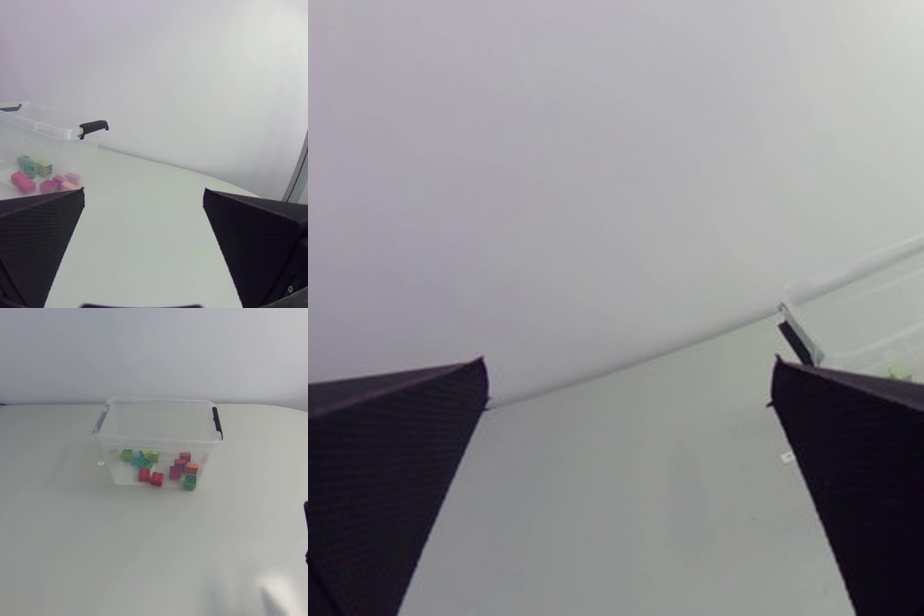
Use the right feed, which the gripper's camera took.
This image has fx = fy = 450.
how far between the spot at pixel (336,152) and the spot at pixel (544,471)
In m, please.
0.68m.

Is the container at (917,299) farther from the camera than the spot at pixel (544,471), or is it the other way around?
The spot at pixel (544,471).

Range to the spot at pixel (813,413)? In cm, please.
9cm.

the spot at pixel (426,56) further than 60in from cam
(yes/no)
No.

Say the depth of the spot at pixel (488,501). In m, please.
0.60m.

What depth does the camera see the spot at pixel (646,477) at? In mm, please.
546mm.

